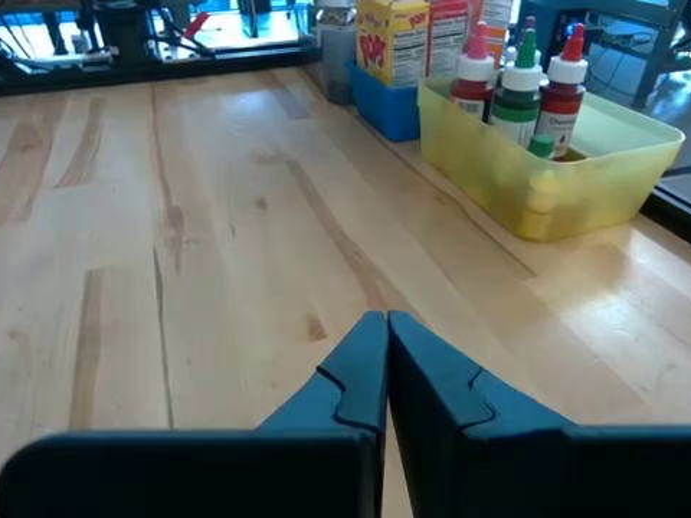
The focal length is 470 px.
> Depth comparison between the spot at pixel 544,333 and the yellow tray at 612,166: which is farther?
yellow tray at 612,166
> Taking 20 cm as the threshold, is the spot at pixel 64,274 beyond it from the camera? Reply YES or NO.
YES
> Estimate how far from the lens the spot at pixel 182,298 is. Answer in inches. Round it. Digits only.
11
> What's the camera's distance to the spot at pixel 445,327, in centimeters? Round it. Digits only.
27
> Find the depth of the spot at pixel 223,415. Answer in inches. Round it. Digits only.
9
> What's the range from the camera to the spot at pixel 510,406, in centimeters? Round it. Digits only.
6
